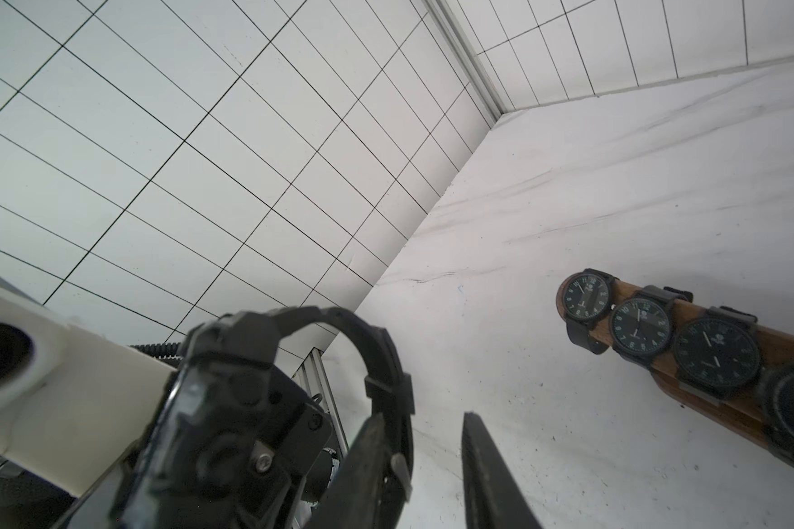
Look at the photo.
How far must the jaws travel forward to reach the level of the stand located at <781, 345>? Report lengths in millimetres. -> 76
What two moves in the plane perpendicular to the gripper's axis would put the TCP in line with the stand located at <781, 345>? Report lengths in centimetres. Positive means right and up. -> 20.8, -3.5
